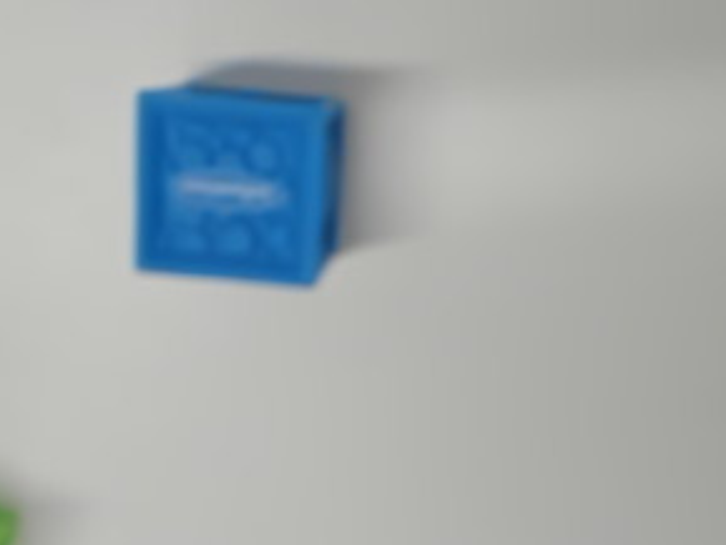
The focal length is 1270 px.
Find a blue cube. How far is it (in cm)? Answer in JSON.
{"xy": [239, 167], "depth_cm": 37.3}
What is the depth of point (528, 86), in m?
0.414
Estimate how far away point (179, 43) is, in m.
0.413
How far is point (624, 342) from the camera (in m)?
0.432
